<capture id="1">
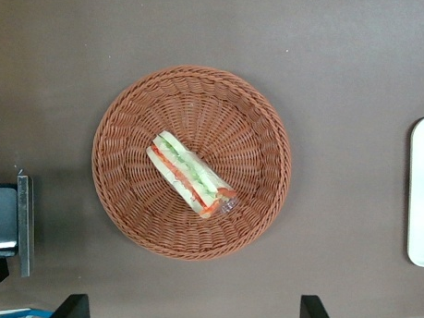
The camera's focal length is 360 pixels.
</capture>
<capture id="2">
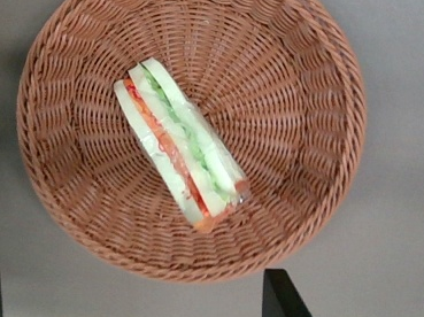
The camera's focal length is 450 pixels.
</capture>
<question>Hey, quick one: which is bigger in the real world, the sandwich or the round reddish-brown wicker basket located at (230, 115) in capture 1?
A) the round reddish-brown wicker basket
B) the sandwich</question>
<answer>A</answer>
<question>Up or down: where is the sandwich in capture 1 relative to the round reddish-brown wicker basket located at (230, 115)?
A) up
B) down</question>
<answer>B</answer>
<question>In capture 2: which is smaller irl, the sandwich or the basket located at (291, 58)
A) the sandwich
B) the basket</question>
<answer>A</answer>
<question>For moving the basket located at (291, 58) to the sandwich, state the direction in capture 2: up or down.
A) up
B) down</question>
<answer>B</answer>
